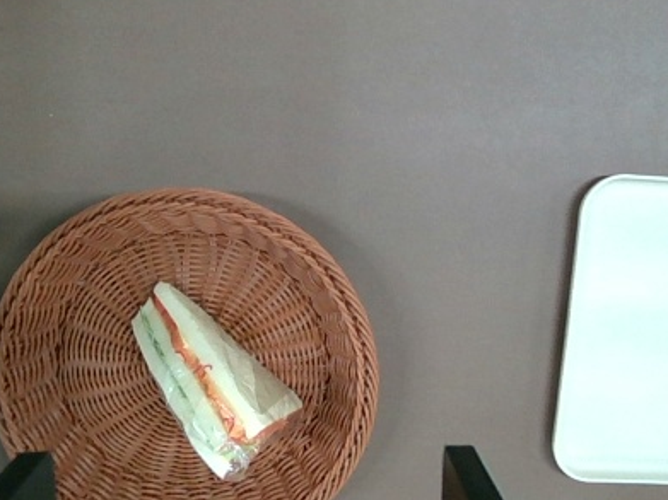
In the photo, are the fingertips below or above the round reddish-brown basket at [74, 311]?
Below.
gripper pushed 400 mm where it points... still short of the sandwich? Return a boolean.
False
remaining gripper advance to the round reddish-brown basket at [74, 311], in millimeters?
Approximately 359 mm.
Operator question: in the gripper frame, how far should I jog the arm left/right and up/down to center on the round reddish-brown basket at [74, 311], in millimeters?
Left: 195 mm; down: 68 mm.
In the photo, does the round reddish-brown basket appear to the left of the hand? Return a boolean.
True
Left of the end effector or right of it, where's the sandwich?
Left.
